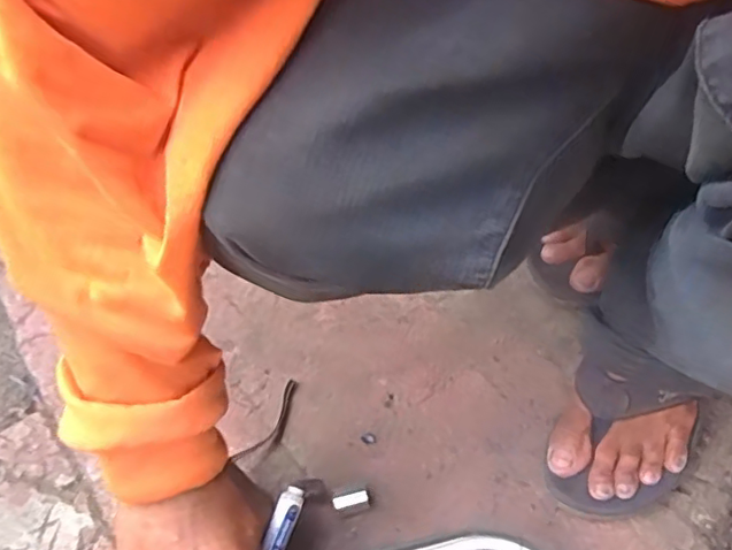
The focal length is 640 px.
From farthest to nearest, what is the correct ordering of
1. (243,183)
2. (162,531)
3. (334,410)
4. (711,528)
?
(334,410)
(711,528)
(162,531)
(243,183)

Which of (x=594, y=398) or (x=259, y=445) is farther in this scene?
(x=259, y=445)

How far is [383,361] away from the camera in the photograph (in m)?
0.556

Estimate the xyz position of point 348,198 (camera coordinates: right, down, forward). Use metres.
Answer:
(-0.004, -0.030, 0.279)

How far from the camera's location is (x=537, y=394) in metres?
0.516

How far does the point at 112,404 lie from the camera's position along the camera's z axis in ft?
1.153

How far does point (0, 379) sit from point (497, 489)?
423mm

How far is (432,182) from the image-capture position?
279 millimetres

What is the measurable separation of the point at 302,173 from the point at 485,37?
0.296 feet

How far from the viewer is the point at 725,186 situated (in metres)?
0.213

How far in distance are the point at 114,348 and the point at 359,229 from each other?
0.140 m

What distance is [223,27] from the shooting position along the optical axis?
312 mm

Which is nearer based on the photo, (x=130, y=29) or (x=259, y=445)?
(x=130, y=29)

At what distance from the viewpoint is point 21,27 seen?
0.267 meters

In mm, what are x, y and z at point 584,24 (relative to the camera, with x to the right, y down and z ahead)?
(87, -96, 257)

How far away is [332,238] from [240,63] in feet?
0.252

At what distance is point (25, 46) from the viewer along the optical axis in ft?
0.877

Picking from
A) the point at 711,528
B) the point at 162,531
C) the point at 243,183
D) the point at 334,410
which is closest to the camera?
the point at 243,183

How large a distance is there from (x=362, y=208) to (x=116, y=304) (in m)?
0.126

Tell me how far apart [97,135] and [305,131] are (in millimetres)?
78

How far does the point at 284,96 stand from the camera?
28.9 centimetres

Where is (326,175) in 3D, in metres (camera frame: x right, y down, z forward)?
(-0.013, -0.038, 0.276)

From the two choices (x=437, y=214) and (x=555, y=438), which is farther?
(x=555, y=438)
